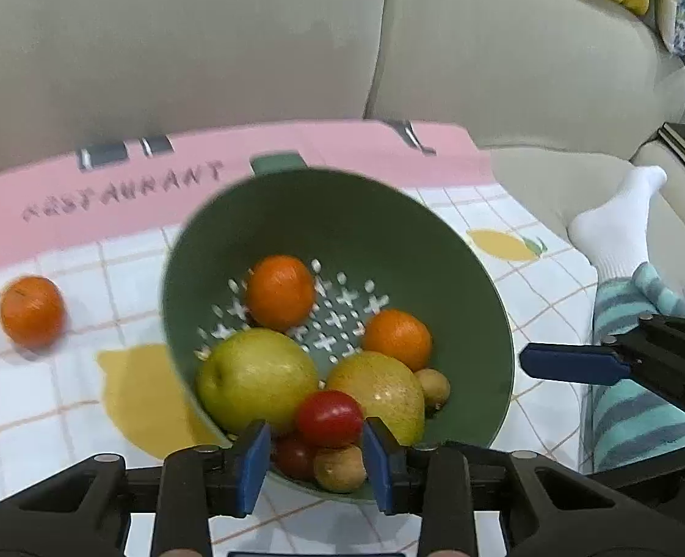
depth of point (405, 180)
1. 87.9cm 2. 43.5cm 3. 177.9cm
-> 2.
Find the distance between point (346, 72) and the camera.
1. 44.6cm 2. 67.1cm
-> 1.
How far apart are point (529, 402) and point (84, 181) in real space, point to point?
1. 287.8cm 2. 38.8cm 3. 75.6cm 4. 147.5cm
-> 2.
Find the distance between point (661, 137) and the camera.
1. 366.8cm 2. 85.2cm 3. 176.8cm
-> 2.
How far away does point (84, 181) sit from the point where this was shot?
1. 32.1cm 2. 50.0cm
-> 1.
